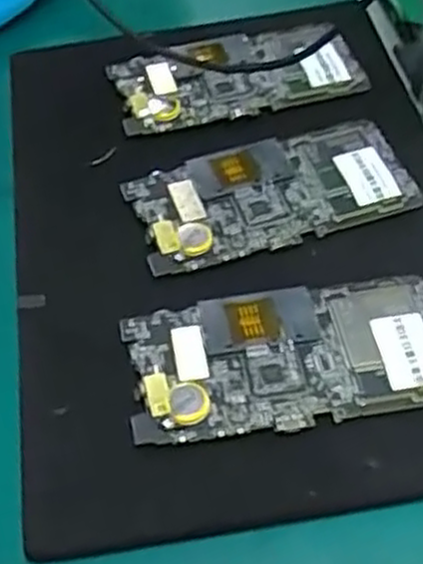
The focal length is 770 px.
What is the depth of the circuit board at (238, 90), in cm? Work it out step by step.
Endpoints: (123, 99), (351, 52)
Real span ~ 14.8 cm
Span in pixels = sqrt((351 - 123)**2 + (99 - 52)**2) = 233 px
Depth = focal length * real span / span in pixels = 770 * 14.8 / 233 = 48.9 cm
